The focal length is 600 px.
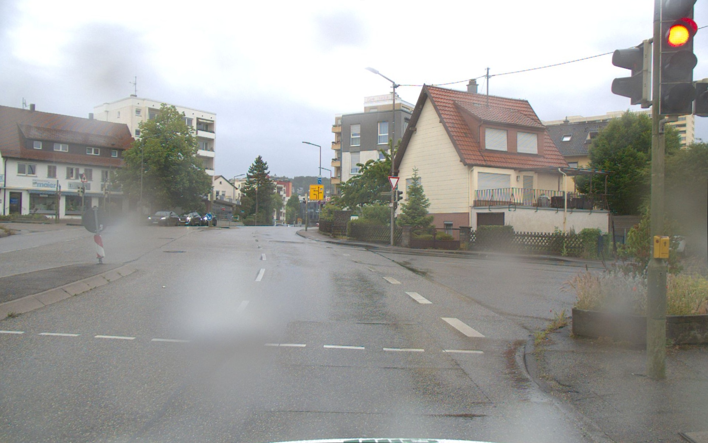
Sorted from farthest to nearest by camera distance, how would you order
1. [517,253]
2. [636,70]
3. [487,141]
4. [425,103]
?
[425,103] → [487,141] → [517,253] → [636,70]

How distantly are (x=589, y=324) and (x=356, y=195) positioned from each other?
34903 mm

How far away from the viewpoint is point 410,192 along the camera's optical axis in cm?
3252

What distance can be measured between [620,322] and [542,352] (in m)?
1.03

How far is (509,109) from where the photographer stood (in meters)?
38.0

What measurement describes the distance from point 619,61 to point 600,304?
2.96m

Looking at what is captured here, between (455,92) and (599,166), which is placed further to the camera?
(599,166)

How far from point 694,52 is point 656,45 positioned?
51cm

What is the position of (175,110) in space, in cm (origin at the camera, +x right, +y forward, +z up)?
(-2236, 7222, 1236)

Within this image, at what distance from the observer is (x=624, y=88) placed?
5.93 metres

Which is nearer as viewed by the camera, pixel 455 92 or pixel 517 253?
pixel 517 253

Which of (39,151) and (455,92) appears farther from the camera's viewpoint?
(39,151)

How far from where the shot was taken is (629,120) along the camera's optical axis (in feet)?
134

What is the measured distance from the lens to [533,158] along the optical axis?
35491mm

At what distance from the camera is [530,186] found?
34822 millimetres

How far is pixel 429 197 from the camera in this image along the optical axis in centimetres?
3605

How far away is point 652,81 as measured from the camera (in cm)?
568

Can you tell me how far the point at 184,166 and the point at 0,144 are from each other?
797 inches

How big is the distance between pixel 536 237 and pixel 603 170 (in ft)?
40.7

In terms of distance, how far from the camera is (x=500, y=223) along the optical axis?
101 feet

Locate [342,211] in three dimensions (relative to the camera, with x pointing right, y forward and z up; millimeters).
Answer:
(-1553, 52885, 536)

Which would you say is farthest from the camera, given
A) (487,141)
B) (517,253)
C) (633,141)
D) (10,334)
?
(633,141)

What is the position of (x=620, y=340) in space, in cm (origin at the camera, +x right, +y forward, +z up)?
(300, 684, -135)
